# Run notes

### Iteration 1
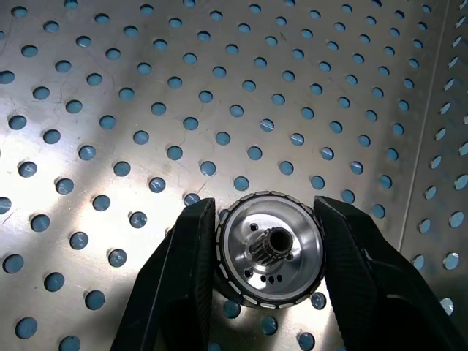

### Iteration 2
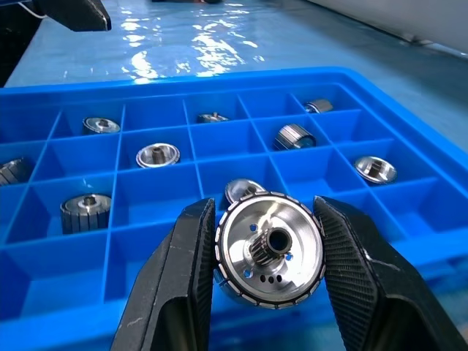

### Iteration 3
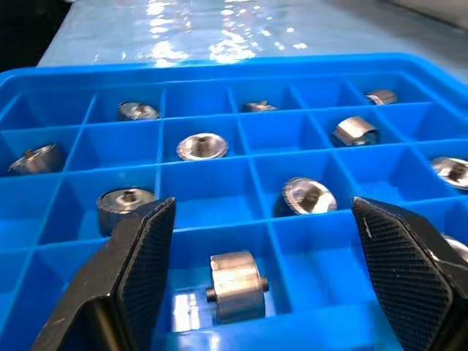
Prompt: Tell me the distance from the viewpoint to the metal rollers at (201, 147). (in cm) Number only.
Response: 19.7

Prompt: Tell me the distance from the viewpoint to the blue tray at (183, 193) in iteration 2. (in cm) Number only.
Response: 21.0

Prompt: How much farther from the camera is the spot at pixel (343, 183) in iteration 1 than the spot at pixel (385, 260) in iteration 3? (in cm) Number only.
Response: 5.9

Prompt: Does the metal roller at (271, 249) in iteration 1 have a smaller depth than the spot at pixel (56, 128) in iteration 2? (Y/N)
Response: Y

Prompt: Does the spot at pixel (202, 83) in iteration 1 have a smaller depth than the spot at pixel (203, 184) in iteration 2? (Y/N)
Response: Y

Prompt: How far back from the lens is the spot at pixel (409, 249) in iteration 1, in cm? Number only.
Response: 13.7

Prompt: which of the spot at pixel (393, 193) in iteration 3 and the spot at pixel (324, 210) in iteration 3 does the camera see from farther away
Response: spot at pixel (393, 193) in iteration 3

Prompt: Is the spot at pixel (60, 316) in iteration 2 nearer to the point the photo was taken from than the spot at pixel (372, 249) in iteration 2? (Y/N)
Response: N

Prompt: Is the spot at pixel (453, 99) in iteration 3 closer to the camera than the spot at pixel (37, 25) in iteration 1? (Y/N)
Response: N

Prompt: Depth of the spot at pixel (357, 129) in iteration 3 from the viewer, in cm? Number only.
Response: 20.0

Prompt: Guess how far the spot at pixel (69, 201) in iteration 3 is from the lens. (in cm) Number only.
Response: 16.3

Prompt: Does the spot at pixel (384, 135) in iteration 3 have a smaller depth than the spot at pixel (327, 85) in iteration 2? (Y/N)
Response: Y

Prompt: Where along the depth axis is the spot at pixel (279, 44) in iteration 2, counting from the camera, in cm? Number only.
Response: 52.6

